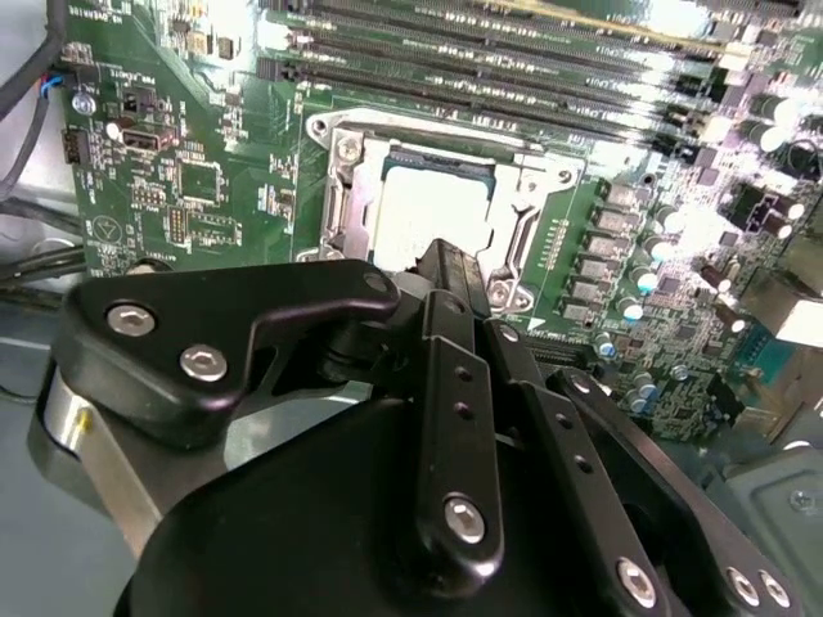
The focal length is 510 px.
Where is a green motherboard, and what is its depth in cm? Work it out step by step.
Position in the image: (619, 151)
Endpoints: (82, 219), (814, 219)
Size in the image = 814 - 82 = 732 px
Actual size ≈ 29.4 cm
Distance from the camera = focal length × actual size / size in the image = 510 × 29.4 / 732 = 20.5 cm
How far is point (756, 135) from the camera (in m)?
0.179
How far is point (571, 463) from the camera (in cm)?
8.1
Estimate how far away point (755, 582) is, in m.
0.078
